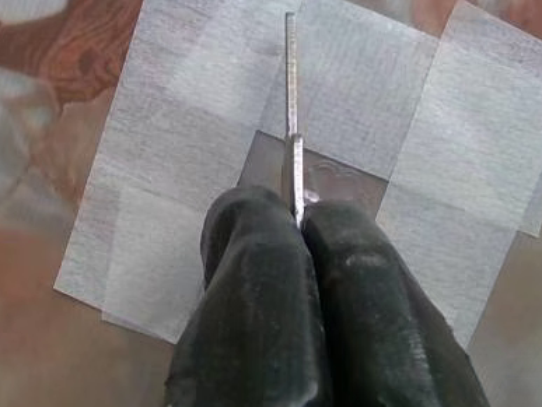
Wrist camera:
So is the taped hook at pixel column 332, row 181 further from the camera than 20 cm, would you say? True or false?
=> false
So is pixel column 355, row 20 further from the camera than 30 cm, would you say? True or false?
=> false
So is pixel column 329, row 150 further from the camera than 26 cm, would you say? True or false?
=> false
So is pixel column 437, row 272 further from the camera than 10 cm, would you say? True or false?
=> true
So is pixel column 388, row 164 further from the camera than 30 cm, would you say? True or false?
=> false
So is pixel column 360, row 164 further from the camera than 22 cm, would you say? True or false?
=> false
